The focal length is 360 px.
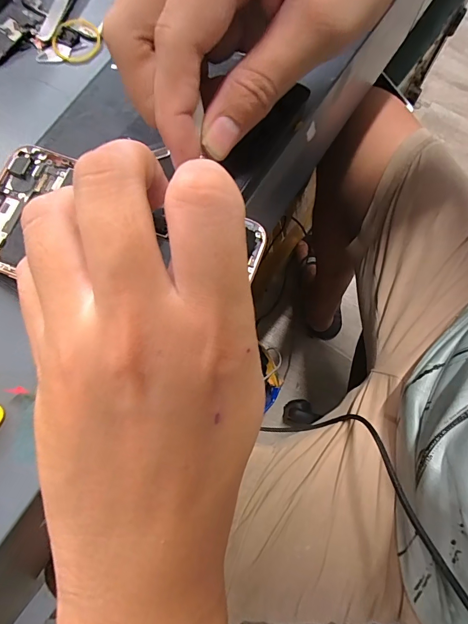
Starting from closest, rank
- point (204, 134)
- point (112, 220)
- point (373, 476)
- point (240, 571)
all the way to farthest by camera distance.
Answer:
point (112, 220)
point (204, 134)
point (240, 571)
point (373, 476)

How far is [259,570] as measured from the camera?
326 mm

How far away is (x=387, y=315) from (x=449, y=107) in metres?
1.005

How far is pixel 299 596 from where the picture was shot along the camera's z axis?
33.1cm

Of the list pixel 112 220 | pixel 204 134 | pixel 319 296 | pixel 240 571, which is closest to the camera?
pixel 112 220

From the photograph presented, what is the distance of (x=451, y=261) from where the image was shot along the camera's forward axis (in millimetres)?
418

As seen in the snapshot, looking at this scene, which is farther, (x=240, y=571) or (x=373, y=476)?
(x=373, y=476)

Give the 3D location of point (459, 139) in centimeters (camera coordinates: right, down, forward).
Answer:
(66.9, -51.1, 106.0)

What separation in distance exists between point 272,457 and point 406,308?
24.0 cm

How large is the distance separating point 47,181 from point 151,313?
126 mm

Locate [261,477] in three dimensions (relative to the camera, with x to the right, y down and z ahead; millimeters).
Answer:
(30, 178, 384)

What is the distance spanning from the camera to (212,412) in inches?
4.39

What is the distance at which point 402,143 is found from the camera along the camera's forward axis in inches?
17.91

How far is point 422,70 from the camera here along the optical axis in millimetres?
875

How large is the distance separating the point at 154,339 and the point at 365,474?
1.163 ft

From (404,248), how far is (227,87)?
1.189 ft

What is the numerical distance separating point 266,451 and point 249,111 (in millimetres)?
371

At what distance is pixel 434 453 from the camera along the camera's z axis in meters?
0.306

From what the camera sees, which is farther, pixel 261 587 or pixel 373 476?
pixel 373 476

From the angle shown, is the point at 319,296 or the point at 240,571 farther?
the point at 319,296

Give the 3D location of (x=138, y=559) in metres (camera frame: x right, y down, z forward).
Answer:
(-0.030, 0.078, 0.113)

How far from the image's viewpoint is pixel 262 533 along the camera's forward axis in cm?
33.9

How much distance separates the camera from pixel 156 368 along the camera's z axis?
104 millimetres
